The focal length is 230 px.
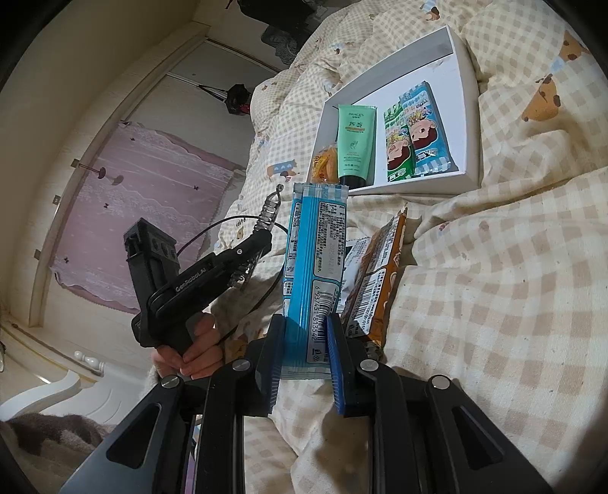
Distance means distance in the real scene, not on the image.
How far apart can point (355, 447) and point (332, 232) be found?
4.38 inches

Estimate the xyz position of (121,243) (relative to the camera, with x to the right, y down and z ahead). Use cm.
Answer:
(-128.8, -11.5, 125.8)

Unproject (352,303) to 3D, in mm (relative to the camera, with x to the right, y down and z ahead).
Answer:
(28, 27, 143)

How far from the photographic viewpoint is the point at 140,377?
1243 mm

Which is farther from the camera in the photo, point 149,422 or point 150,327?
point 150,327

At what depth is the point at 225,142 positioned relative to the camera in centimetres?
177.3

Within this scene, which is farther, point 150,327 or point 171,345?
point 171,345

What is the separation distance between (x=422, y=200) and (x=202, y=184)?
5.806 feet

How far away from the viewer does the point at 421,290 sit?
101mm

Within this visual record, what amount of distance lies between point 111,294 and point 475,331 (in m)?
1.803

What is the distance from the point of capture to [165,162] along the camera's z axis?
1.446 meters

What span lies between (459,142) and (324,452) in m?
0.236

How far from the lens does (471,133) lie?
0.376ft

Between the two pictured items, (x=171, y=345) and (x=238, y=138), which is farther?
(x=238, y=138)

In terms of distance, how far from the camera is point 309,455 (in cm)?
8.6

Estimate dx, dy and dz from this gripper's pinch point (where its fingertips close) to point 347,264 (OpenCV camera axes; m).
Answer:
(0.032, -0.033, 0.060)

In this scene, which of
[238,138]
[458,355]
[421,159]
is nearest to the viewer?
[458,355]

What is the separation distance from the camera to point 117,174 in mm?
1237

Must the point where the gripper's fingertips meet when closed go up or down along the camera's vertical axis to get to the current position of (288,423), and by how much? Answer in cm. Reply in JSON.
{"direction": "down", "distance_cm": 6.9}

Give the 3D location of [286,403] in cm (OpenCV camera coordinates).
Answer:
(-1.3, 9.4, 13.3)

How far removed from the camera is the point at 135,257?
190mm

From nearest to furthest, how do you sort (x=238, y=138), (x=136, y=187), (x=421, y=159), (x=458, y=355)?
1. (x=458, y=355)
2. (x=421, y=159)
3. (x=136, y=187)
4. (x=238, y=138)

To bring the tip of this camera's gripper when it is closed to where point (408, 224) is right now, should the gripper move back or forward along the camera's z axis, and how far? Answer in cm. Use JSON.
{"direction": "forward", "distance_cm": 3.6}

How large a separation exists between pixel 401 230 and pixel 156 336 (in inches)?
9.12

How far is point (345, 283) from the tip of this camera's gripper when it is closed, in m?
0.051

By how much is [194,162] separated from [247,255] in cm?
173.9

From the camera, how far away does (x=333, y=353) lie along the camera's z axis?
0.086m
